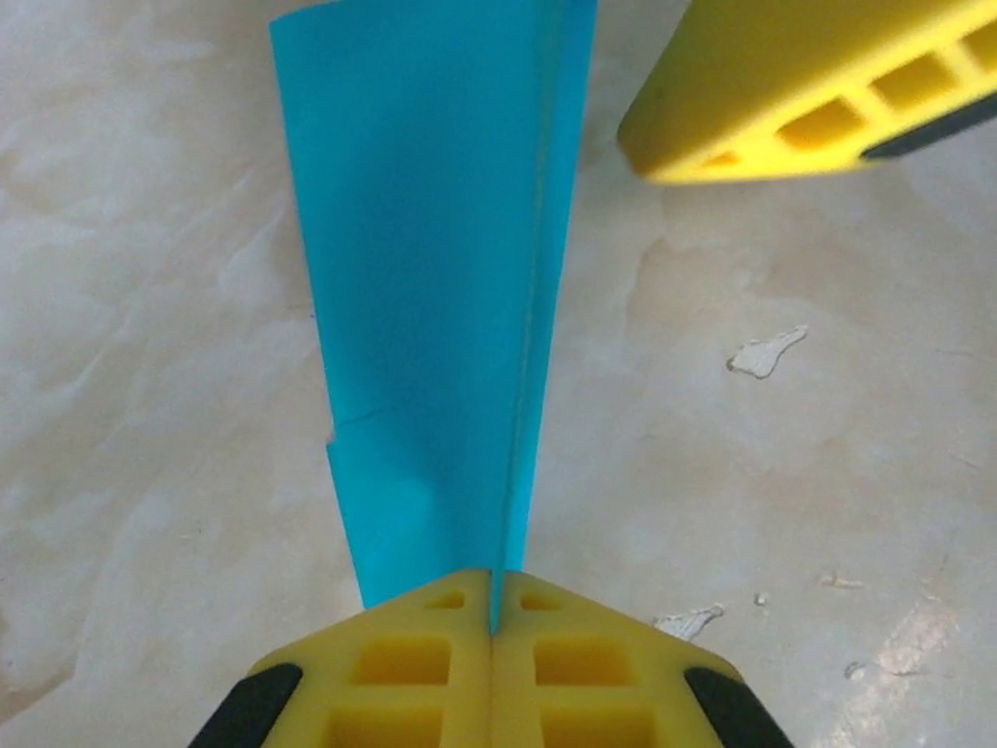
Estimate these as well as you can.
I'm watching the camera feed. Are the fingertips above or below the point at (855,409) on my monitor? below
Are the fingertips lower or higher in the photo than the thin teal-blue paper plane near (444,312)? lower
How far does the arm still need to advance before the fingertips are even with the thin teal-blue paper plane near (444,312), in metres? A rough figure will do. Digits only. 0.04
